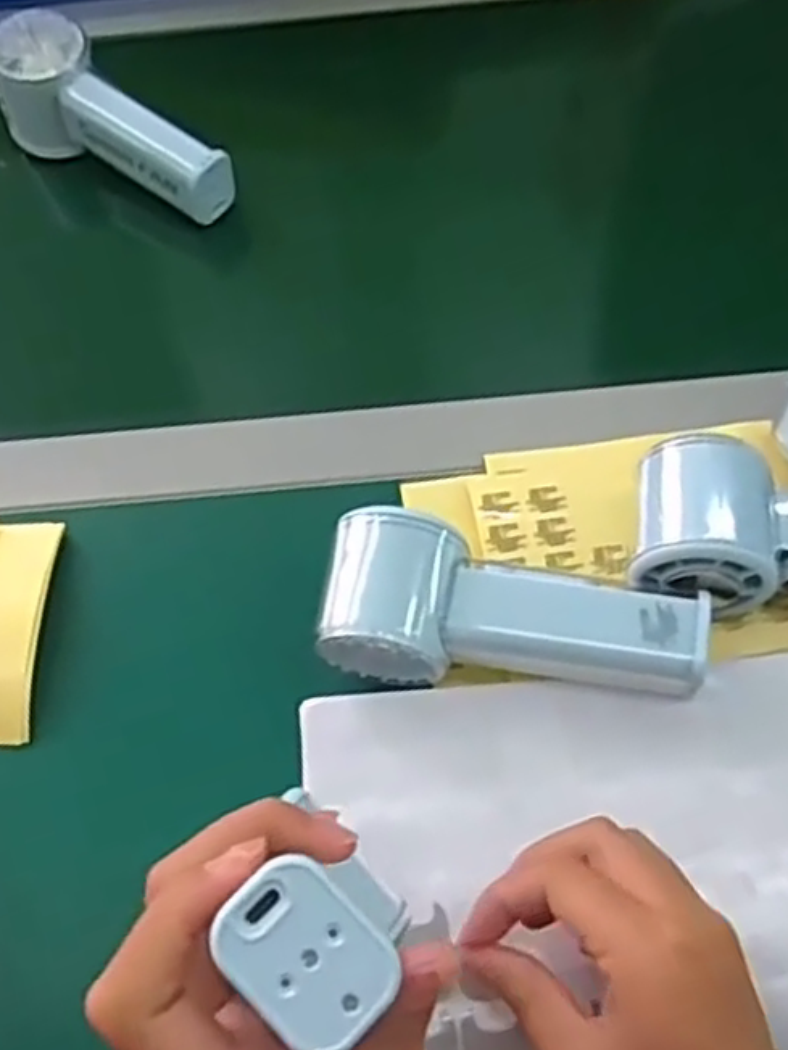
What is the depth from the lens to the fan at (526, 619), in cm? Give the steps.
Opposite edges: (326, 577), (700, 686)
Actual size across the view: about 15.8 cm
Size in pixels = sqrt((700 - 326)^2 + (686 - 577)^2) = 390 px
Focal length: about 1020 px
Distance = focal length * actual size / size in pixels = 1020 * 15.8 / 390 = 41.3 cm
